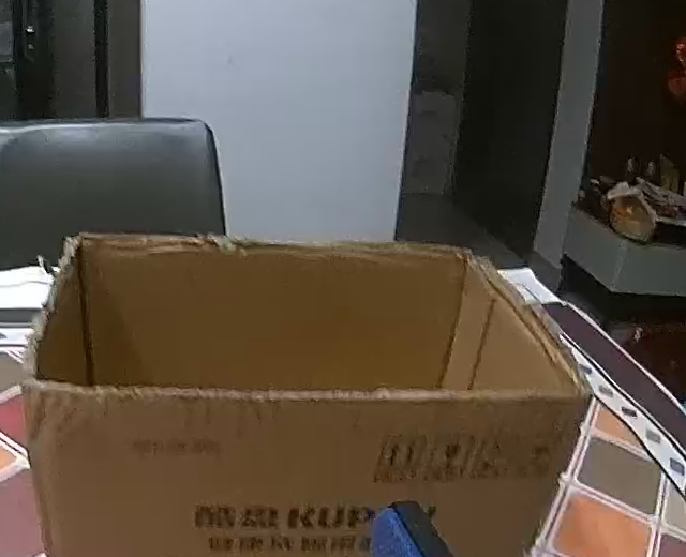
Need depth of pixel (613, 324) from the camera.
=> Looks like 8.1 ft.
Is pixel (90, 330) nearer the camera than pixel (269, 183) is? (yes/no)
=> yes
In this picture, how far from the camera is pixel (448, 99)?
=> 11.8 ft or so.
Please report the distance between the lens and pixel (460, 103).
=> 11.9 ft.
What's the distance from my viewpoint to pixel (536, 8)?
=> The depth is 9.4 ft.
